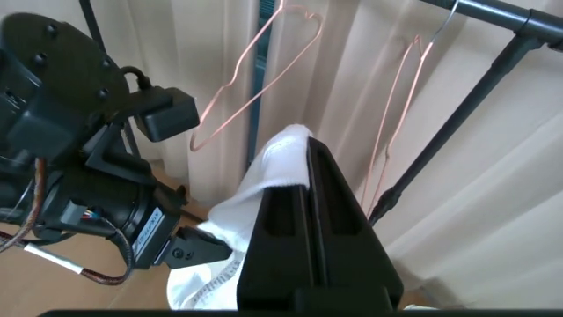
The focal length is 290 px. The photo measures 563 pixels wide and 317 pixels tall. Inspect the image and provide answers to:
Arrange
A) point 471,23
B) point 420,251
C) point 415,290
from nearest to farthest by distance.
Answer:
1. point 471,23
2. point 420,251
3. point 415,290

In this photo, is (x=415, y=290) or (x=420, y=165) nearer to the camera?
(x=420, y=165)

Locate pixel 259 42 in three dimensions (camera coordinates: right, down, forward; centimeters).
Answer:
(-5.2, -28.1, 68.2)

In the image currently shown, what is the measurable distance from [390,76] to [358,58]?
3.56 inches

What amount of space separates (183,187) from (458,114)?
4.170 feet

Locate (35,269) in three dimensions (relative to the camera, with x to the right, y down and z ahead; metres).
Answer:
(-0.970, 0.430, 1.113)

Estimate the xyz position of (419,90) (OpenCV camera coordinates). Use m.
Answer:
(0.293, -0.148, 0.603)

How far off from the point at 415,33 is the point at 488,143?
11.82 inches

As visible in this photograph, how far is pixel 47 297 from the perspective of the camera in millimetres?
1062

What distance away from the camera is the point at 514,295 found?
1013 mm

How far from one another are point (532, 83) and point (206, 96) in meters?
0.806

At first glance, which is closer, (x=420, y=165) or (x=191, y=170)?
(x=420, y=165)

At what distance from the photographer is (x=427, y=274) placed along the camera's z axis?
1.101 metres

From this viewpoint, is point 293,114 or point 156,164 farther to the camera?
point 156,164

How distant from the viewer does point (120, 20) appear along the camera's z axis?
2.804 feet

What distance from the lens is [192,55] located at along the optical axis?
0.790 m

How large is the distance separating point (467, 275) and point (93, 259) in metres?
1.469

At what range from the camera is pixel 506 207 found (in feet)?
2.425

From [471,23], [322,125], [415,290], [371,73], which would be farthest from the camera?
[415,290]

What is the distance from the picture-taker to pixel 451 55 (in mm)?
530

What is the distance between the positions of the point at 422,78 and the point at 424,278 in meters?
0.896

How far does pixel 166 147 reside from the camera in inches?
48.99

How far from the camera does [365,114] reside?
765 mm
